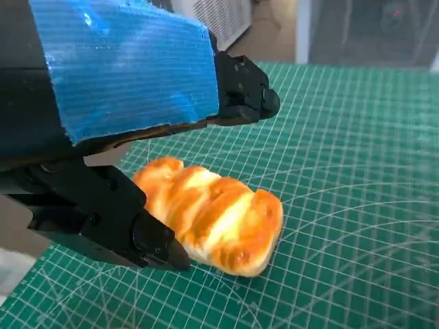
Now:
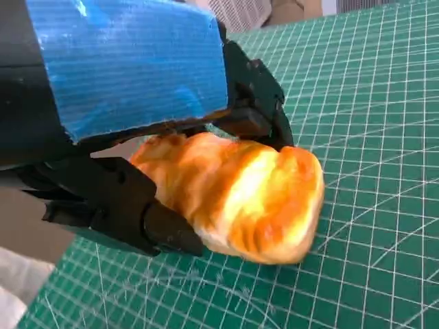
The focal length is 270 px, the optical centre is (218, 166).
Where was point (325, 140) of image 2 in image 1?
[286, 168]
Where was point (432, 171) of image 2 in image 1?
[354, 202]
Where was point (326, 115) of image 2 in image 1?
[289, 148]
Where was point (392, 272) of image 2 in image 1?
[319, 267]
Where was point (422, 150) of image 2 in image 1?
[351, 185]
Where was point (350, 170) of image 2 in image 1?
[301, 193]
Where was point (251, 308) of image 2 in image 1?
[220, 287]
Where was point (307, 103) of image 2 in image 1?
[277, 136]
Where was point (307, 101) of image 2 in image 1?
[277, 134]
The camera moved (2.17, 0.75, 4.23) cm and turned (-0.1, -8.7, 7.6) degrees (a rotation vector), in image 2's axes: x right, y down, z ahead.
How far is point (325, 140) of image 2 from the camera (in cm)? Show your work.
Match in image 1: (286, 168)
Lens distortion: small
Corrected for the turn = (286, 168) rotated by (0.1, 8.7, -7.6) degrees = (331, 155)
Parallax in y = 155 − 140 = 15 px
Pixels from centre = 155 − 166 = -11 px
Depth = (focal length × move down − pixels from centre × move ahead) / parallax = (270 × 0.75 − (-11) × 4.23) / 15 = (202.5 − (-46.53)) / 15 = 249.03 / 15 = 16.6 cm
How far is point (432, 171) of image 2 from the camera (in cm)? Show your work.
Match in image 1: (354, 202)
Lens distortion: small
Corrected for the turn = (354, 202) rotated by (0.1, 8.7, -7.6) degrees = (414, 182)
Parallax in x = 414 − 432 = -18 px
Pixels from centre = 414 − 218 = 196 px
Depth = (focal length × move right − pixels from centre × move ahead) / parallax = (270 × 2.17 − 196 × 4.23) / (-18) = (585.9 − 829.08) / (-18) = -243.18 / (-18) = 13.5 cm
